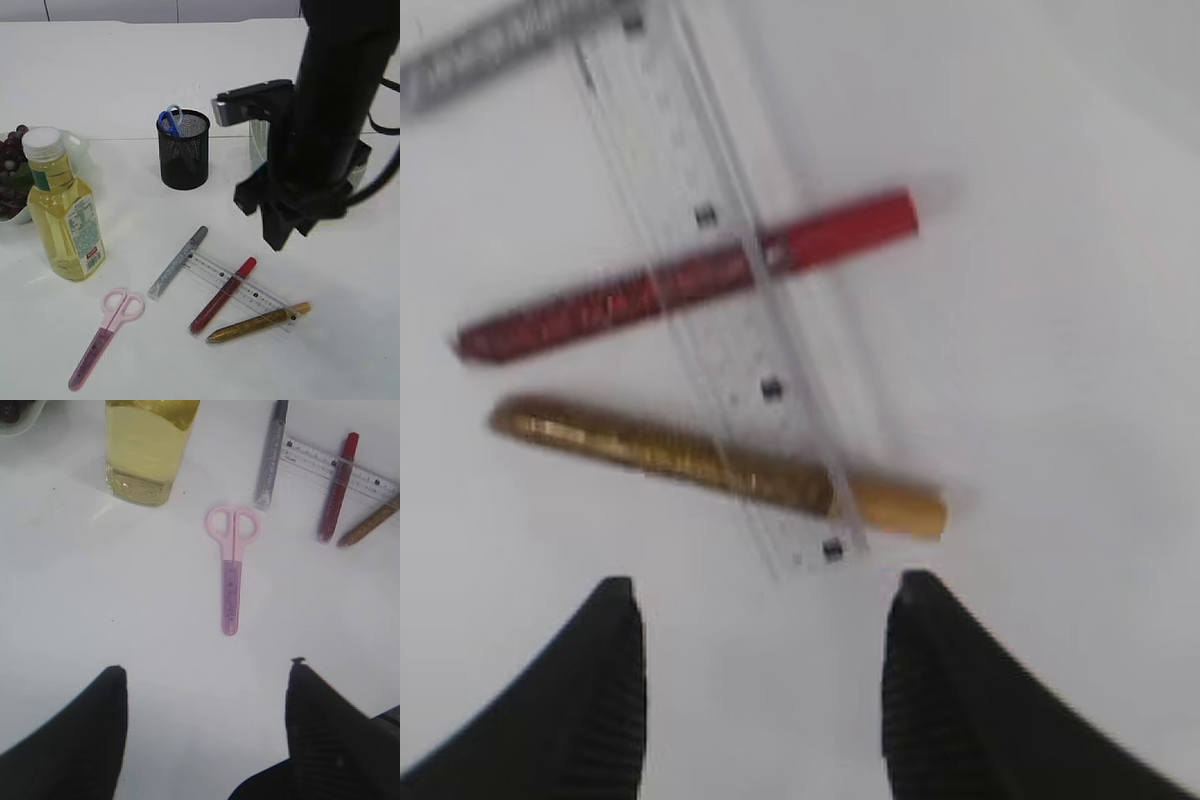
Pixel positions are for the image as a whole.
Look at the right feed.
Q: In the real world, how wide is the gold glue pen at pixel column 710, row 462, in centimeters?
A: 1.3 cm.
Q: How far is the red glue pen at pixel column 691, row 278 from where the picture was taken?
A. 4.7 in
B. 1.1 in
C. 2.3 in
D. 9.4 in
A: D
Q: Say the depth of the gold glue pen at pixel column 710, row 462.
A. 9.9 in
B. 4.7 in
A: A
